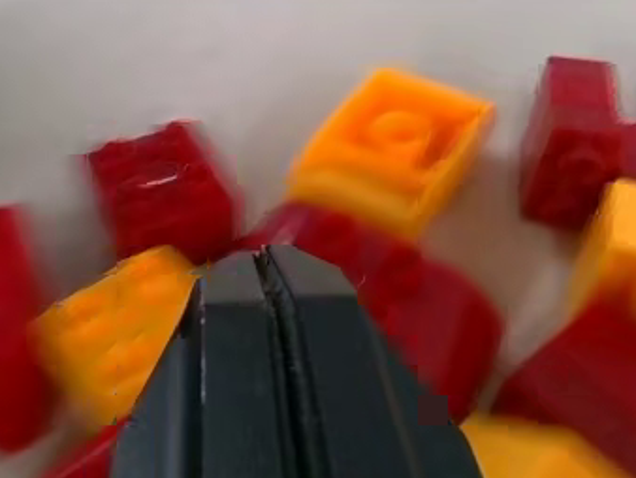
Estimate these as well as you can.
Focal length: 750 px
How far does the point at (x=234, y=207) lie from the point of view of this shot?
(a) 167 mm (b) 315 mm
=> a
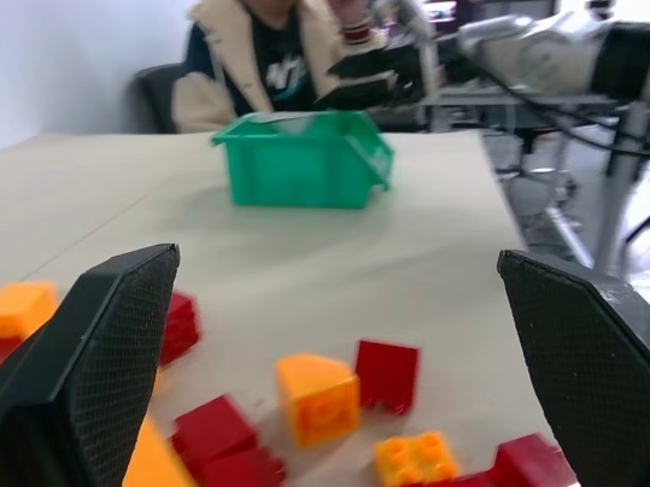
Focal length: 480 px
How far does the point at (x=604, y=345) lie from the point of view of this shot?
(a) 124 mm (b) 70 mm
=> b
